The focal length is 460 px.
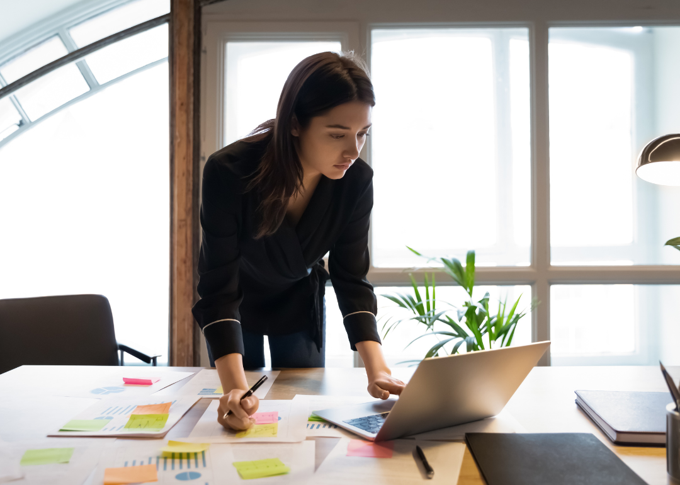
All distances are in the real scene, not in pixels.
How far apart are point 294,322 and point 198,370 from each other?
328mm

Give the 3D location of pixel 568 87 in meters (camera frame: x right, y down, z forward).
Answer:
(1.39, -0.94, 2.81)

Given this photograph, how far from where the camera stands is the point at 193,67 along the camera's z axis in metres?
2.73

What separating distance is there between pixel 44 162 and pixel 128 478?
286 centimetres

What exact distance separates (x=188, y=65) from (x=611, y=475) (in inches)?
109

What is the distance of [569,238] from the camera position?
2.83m

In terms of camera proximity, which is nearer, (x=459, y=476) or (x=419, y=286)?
(x=459, y=476)

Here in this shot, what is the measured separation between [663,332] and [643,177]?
2.35m

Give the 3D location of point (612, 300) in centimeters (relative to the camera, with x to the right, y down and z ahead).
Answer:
(168, 36, 286)

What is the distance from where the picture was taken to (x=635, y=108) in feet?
9.31

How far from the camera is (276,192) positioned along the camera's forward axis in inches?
45.9

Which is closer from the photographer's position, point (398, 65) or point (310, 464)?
point (310, 464)

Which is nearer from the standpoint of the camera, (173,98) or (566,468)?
(566,468)

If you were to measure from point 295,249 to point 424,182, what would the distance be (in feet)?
5.52

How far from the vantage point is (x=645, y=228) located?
2.86 m

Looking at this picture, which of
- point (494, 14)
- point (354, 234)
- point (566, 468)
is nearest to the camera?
point (566, 468)

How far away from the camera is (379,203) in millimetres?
2834

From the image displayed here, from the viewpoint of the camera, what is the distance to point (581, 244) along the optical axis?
2.83 meters

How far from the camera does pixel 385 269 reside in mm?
2770

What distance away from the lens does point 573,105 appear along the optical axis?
2.81 m

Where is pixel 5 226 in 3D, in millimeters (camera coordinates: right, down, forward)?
(-2124, -102, 2949)

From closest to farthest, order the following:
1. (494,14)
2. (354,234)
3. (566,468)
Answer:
(566,468) → (354,234) → (494,14)

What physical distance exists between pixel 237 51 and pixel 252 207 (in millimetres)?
1937
